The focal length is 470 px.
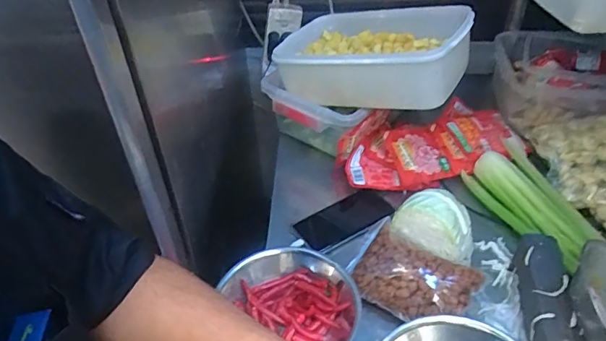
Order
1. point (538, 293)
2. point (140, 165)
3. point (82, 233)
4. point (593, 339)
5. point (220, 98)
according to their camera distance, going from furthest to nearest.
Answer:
point (220, 98) → point (538, 293) → point (593, 339) → point (140, 165) → point (82, 233)

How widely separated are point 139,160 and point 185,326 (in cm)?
17.3

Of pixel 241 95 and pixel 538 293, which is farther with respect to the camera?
pixel 241 95

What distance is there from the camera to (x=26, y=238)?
307mm

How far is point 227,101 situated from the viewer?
1.139 meters

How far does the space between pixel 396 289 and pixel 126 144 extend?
0.380m

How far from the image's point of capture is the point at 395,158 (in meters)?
0.855

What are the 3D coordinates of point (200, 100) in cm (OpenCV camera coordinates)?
(-23.6, -16.1, 107.7)

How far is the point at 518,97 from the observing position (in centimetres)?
93.9

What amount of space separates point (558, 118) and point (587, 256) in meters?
0.454

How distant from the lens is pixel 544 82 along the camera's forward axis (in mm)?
938

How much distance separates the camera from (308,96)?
0.847 meters

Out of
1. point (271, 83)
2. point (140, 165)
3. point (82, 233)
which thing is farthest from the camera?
point (271, 83)

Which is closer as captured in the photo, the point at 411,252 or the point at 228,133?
the point at 411,252

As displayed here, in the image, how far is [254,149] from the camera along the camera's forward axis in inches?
50.04

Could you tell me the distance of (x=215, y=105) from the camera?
1.106 m

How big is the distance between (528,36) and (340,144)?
657mm

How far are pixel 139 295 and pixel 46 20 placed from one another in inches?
8.71

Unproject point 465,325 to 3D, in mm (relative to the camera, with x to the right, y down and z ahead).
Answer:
(186, 177, 534)

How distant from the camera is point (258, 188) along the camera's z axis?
4.044 feet

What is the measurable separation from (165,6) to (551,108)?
85.7 centimetres

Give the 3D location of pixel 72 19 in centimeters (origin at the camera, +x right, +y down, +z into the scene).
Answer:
(-17.1, -11.2, 34.6)
